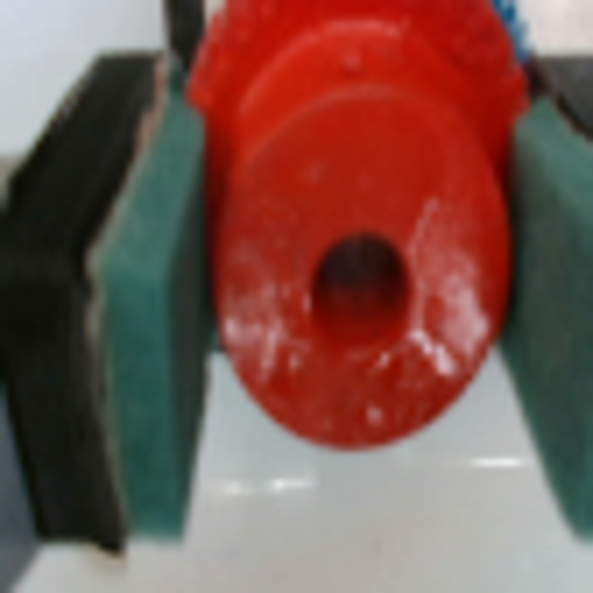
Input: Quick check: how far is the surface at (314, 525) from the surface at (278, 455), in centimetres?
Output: roughly 8.4 centimetres
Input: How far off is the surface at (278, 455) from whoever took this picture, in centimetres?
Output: roughly 39.5 centimetres
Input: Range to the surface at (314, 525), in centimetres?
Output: roughly 42.8 centimetres
